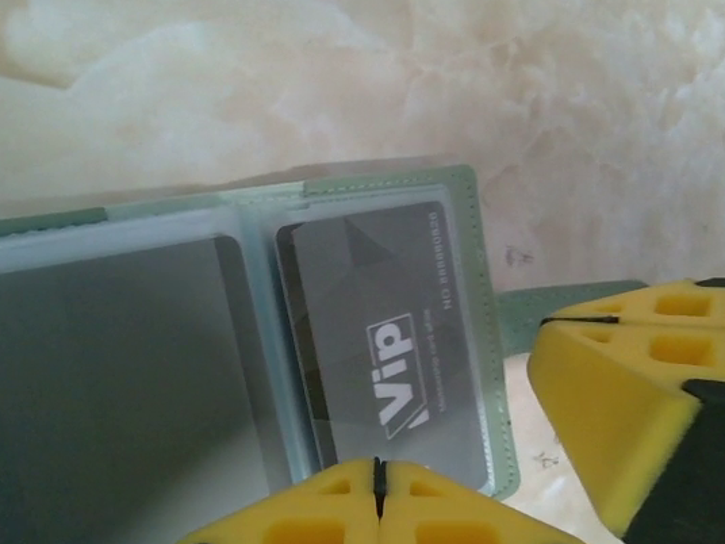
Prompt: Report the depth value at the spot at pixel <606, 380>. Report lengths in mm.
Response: 97

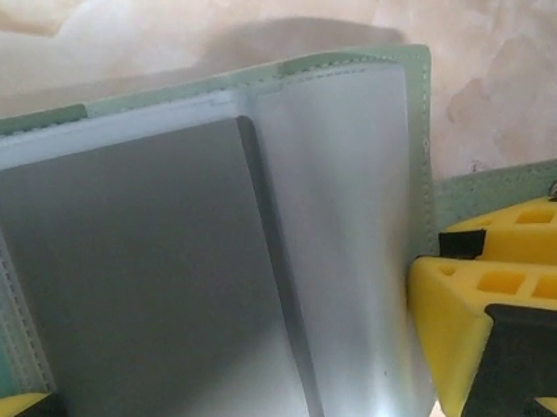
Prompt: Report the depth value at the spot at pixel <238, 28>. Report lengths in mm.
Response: 125

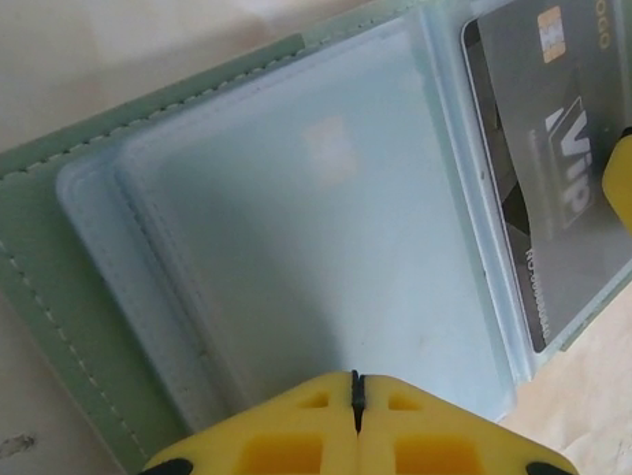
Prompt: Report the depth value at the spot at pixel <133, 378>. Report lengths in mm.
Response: 88

